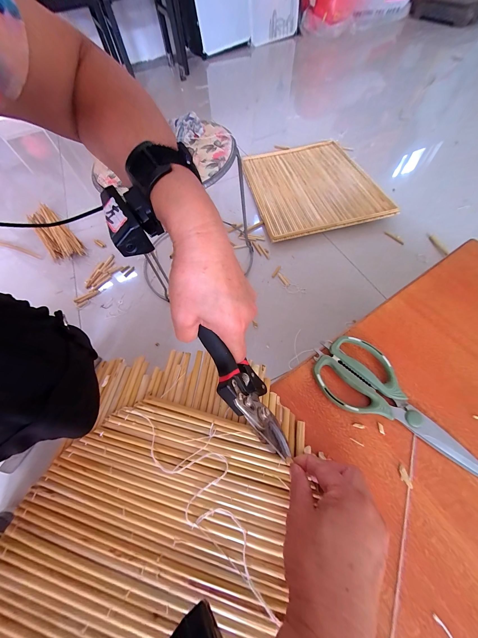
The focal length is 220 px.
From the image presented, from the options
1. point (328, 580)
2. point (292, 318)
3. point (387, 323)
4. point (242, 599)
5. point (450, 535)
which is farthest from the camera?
point (292, 318)

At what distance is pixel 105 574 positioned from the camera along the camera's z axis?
208mm

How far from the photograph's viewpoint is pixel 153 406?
27.7 cm

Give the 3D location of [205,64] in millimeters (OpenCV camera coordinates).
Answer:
(-268, -2034, 1766)

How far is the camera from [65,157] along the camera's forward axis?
1.75 metres

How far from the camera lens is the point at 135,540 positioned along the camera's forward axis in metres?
0.22

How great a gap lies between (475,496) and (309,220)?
28.79 inches

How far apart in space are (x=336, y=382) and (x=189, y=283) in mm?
231

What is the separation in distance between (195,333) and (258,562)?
21.8cm

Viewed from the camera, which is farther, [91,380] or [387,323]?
[387,323]

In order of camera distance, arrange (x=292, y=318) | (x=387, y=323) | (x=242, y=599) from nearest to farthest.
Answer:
1. (x=242, y=599)
2. (x=387, y=323)
3. (x=292, y=318)

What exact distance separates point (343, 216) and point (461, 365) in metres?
0.60

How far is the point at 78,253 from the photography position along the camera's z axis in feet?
2.46

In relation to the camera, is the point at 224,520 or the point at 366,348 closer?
the point at 224,520

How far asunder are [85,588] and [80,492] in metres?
0.08

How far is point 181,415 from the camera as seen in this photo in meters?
0.27

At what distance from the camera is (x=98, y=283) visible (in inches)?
27.83

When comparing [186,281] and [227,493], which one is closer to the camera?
[186,281]

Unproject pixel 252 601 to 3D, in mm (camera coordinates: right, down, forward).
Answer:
(12, 244, 191)

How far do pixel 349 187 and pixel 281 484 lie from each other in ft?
3.16

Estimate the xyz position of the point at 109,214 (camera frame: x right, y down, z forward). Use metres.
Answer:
(-0.119, -0.096, 0.204)

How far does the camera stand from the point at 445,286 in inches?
13.43

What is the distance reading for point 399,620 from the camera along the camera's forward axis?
0.634 feet
